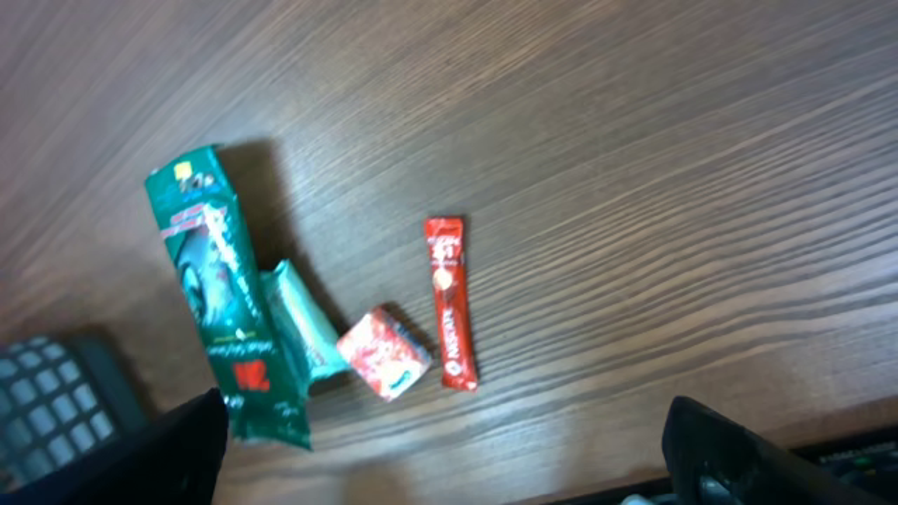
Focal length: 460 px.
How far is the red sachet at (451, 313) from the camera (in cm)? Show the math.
Physical size ≈ 15.2 cm
Edge pixels: (443, 218), (459, 388)
Apparent size = sqrt((459 - 443)^2 + (388 - 218)^2) = 171 px
Distance from the camera = focal length * physical size / apparent size = 460 * 15.2 / 171 = 40.9 cm
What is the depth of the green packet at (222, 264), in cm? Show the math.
Physical size ≈ 28.4 cm
Edge pixels: (182, 154), (286, 440)
Apparent size = sqrt((286 - 182)^2 + (440 - 154)^2) = 304 px
Distance from the camera = focal length * physical size / apparent size = 460 * 28.4 / 304 = 43.0 cm
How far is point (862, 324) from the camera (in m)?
0.31
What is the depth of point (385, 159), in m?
0.39
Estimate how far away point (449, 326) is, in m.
0.39
